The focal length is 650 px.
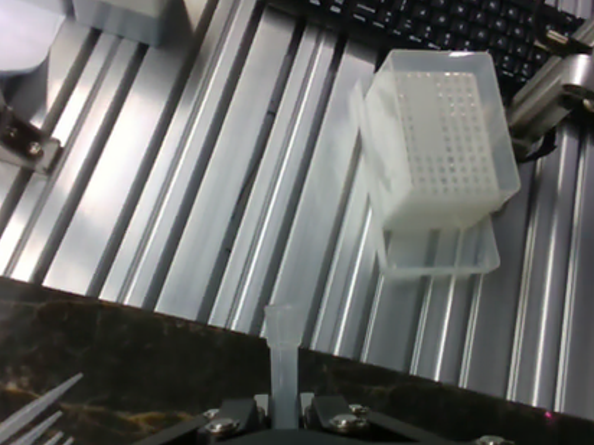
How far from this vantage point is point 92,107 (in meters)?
0.52

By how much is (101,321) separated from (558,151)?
423mm

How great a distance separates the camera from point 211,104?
545mm

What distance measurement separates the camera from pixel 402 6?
595 millimetres

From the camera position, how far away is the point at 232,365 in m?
0.47

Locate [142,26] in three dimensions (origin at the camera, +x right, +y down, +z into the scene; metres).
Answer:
(-0.127, -0.160, 0.535)

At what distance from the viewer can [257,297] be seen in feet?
1.61

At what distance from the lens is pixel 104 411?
439 millimetres

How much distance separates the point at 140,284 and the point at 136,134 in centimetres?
12.5

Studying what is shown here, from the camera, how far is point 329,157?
548 mm

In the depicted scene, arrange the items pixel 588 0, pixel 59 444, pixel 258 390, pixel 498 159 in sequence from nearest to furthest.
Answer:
pixel 59 444
pixel 258 390
pixel 498 159
pixel 588 0

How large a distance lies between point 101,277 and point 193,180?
0.342 feet

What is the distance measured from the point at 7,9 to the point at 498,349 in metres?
0.48

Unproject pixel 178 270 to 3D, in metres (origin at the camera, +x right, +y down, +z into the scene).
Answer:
(-0.089, 0.036, 0.486)

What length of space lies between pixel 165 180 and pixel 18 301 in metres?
0.14

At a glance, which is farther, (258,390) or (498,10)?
(498,10)

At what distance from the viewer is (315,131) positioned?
0.56 metres

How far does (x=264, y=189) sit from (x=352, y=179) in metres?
0.08

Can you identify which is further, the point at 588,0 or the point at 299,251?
the point at 588,0

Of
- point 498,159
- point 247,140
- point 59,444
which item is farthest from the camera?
point 247,140

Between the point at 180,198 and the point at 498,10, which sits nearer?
the point at 180,198

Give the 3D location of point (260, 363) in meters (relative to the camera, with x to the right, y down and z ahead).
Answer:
(-0.027, 0.102, 0.470)

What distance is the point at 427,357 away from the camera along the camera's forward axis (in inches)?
19.63
